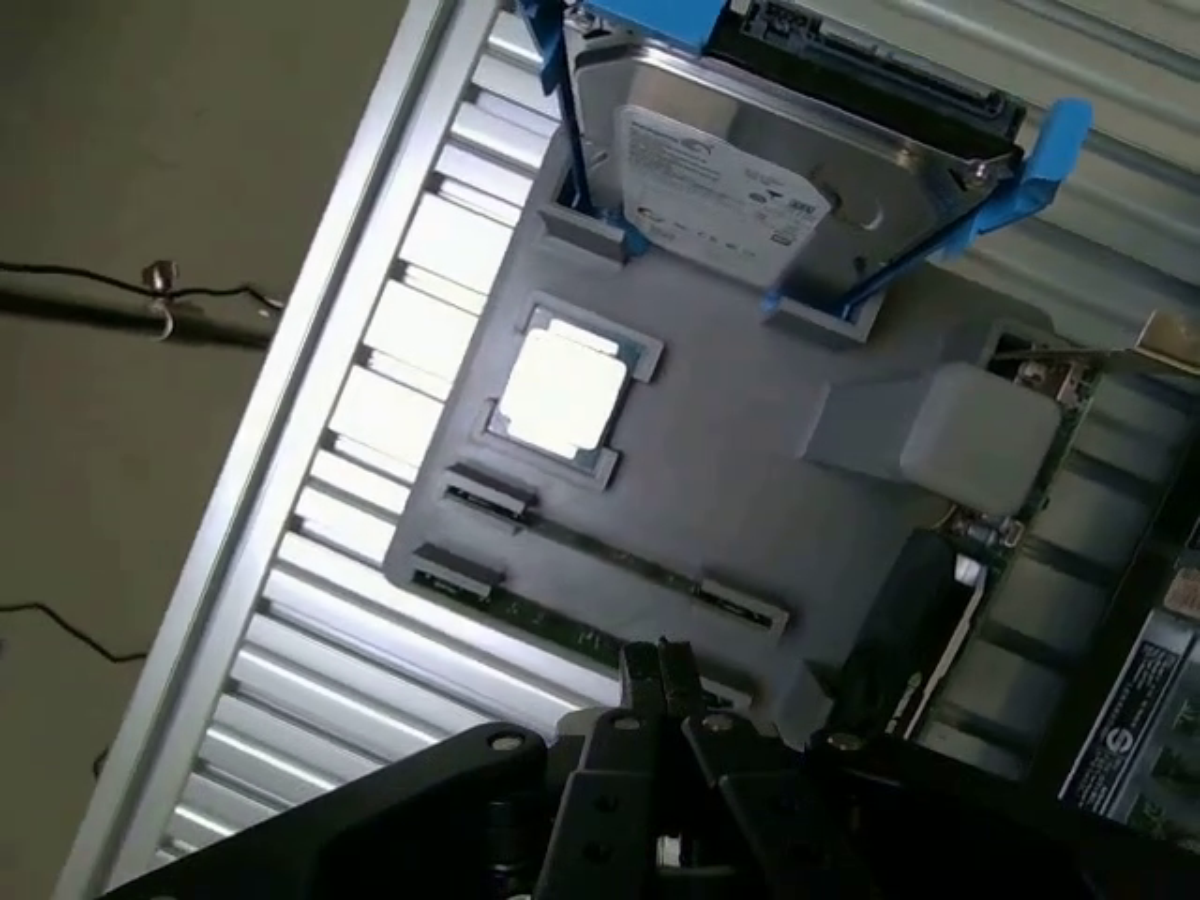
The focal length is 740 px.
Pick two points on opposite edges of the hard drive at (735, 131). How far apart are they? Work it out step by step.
Real size ~ 9.8 cm
Endpoints: (571, 63), (956, 222)
Size in the image = sqrt((956 - 571)**2 + (222 - 63)**2) = 417 px
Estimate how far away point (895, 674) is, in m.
0.234
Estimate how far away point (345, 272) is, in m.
0.319
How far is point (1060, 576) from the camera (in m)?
0.302
